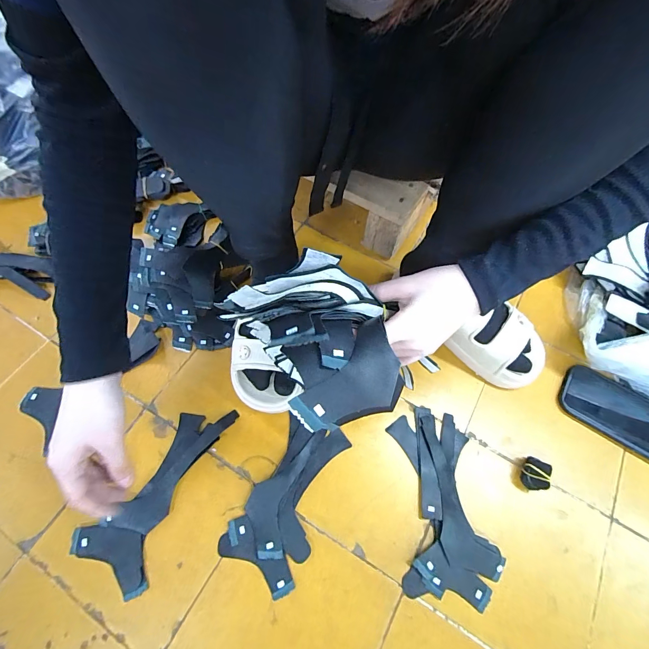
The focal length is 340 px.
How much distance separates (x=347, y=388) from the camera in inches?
9.78

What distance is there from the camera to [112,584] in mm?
388

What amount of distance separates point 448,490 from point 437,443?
2.28 inches

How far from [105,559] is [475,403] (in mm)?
513

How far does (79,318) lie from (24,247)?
0.424m

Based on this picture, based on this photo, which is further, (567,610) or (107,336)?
(567,610)

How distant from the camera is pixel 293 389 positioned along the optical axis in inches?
17.92

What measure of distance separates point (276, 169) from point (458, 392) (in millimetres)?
404

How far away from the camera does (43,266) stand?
572 mm

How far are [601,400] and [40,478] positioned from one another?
805 millimetres

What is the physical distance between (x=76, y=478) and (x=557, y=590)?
20.92 inches

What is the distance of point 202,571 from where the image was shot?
0.396m

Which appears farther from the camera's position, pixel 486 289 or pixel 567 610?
pixel 567 610

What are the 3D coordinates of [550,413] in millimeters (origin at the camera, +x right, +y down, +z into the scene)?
(329, 130, 493)

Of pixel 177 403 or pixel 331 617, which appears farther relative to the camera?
pixel 177 403

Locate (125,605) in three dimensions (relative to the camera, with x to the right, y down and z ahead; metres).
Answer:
(-0.223, 0.315, 0.379)

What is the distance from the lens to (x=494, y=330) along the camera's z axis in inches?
18.60

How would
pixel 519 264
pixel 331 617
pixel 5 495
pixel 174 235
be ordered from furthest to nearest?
pixel 174 235, pixel 5 495, pixel 331 617, pixel 519 264

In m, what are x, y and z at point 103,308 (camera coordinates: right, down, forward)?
(-0.209, -0.015, 0.320)

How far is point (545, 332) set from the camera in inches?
21.95

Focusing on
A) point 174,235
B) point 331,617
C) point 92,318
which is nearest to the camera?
point 92,318

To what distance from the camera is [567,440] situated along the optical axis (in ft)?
1.554

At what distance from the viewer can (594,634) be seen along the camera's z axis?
379 millimetres
